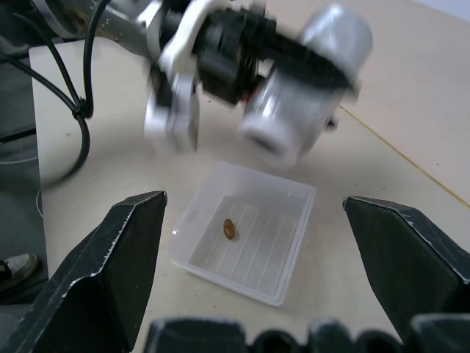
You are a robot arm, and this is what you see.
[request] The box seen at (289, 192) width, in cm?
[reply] 11.8 cm
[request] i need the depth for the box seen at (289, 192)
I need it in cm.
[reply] 30.2 cm
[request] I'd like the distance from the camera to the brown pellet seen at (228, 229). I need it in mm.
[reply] 275 mm
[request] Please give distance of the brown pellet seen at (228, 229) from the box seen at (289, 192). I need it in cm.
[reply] 7.6 cm
